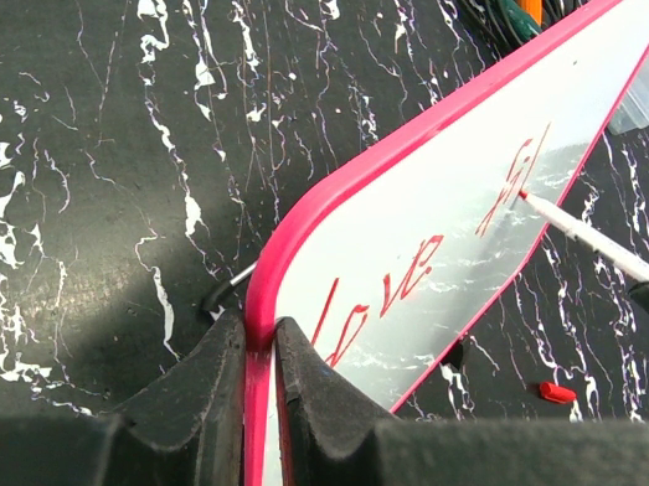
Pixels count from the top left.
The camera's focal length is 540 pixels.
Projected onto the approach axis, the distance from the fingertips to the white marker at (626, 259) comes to 94 millimeters.
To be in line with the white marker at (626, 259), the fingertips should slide 189 millimeters to the right.
